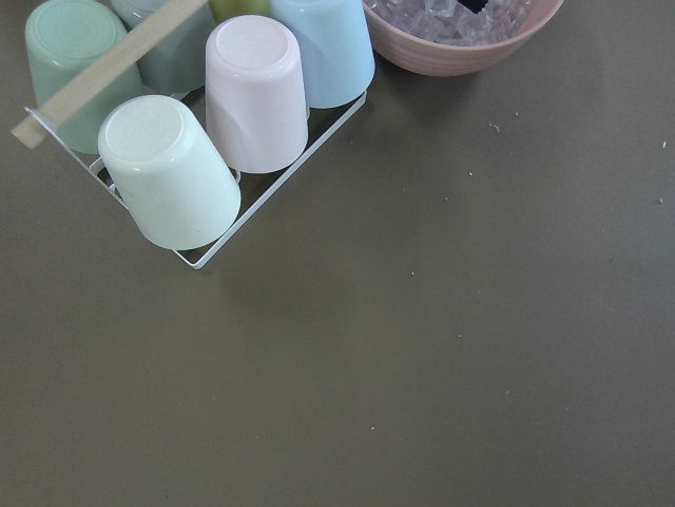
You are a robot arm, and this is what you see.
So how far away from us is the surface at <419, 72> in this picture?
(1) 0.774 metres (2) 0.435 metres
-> 2
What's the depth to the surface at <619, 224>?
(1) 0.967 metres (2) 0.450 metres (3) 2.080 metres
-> 2
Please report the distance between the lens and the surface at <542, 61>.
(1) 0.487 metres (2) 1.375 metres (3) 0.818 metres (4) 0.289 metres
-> 1
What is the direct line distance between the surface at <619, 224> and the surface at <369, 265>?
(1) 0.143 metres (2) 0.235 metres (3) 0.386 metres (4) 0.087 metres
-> 2
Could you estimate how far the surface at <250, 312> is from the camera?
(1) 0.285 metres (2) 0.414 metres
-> 2
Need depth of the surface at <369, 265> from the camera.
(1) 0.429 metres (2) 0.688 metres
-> 1
